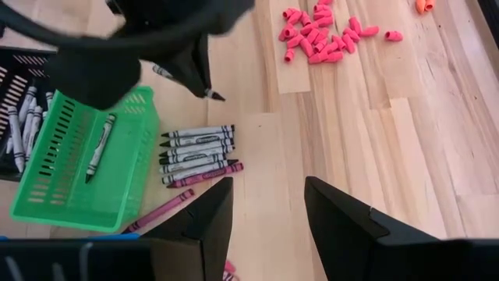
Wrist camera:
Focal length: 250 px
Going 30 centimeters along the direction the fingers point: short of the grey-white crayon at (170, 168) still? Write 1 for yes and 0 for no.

0

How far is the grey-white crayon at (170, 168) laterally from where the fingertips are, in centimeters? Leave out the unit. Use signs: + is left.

10.1

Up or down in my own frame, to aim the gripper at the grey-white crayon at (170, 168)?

down

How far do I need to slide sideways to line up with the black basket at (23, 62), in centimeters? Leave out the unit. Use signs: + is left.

29.5

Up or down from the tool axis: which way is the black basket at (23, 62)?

up

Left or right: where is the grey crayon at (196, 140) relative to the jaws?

left

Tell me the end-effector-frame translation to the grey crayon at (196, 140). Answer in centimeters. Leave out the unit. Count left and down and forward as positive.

7.2, 5.0, 19.2

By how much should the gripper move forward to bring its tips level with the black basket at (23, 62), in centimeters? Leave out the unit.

23.9

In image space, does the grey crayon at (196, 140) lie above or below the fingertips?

above

